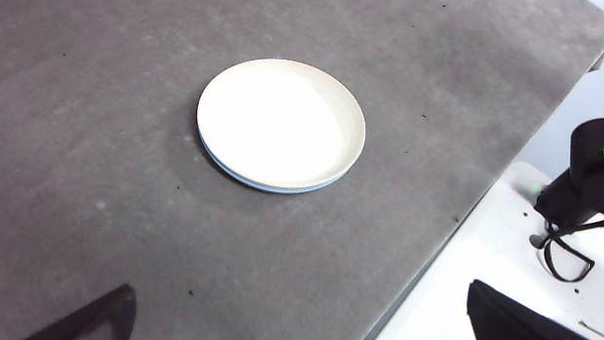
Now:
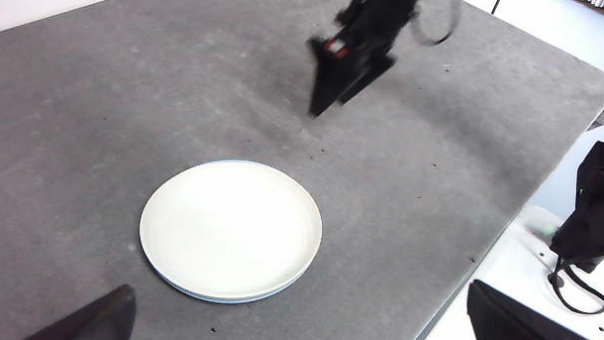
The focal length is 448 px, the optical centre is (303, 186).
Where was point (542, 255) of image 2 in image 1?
[525, 215]
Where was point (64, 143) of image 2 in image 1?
[22, 83]
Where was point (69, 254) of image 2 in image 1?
[35, 212]
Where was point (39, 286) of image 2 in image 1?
[4, 248]
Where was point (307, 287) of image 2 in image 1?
[288, 248]
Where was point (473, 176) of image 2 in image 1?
[463, 129]
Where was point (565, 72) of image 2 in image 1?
[566, 12]
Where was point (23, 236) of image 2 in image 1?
out of view
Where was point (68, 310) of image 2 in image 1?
[38, 273]
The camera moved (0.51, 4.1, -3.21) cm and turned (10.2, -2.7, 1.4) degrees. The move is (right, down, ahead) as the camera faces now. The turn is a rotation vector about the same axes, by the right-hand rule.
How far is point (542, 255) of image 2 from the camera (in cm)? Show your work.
In image 1: (525, 215)
Lens distortion: small
With the camera's turn undone = (525, 215) rotated by (-10.2, 2.7, -1.4) degrees = (560, 293)
Disparity in y = 293 - 255 = 38 px
Pixels from centre = 293 - 186 = 107 px
Depth = (focal length × move down - pixels from centre × move ahead) / disparity = (448 × 4.1 - 107 × (-3.21)) / 38 = (1836.8 - (-343.47)) / 38 = 2180.27 / 38 = 57.4 cm
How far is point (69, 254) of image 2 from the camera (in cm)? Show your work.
In image 1: (35, 212)
Lens distortion: small
With the camera's turn undone = (35, 212) rotated by (-10.2, 2.7, -1.4) degrees = (58, 298)
Disparity in y = 298 - 254 = 44 px
Pixels from centre = 298 - 186 = 112 px
Depth = (focal length × move down - pixels from centre × move ahead) / disparity = (448 × 4.1 - 112 × (-3.21)) / 44 = (1836.8 - (-359.52)) / 44 = 2196.32 / 44 = 49.9 cm
